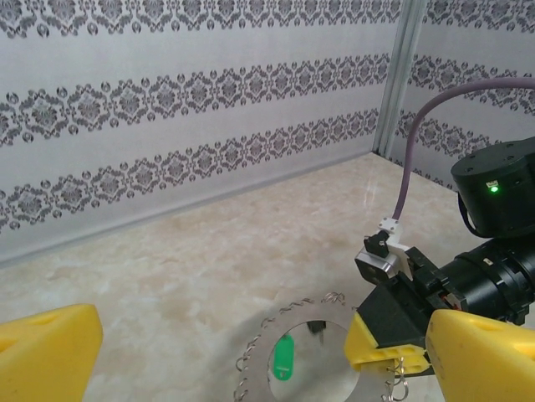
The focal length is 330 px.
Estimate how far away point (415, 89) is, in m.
0.81
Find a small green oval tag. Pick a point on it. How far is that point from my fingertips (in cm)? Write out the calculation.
Where the fingertips would meet: at (264, 323), depth ≈ 9.4 cm
Small green oval tag: at (284, 358), depth ≈ 35.5 cm
Forward = object depth − fingertip depth = 35.5 − 9.4 = 26.1 cm
Right of the fingertips ≈ 2.4 cm
Down from the fingertips ≈ 13.4 cm
Straight-line distance = √(forward² + right² + down²) = √(26.1² + 2.4² + 13.4²) = 29.4 cm
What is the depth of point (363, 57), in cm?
75.2
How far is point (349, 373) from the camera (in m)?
0.37
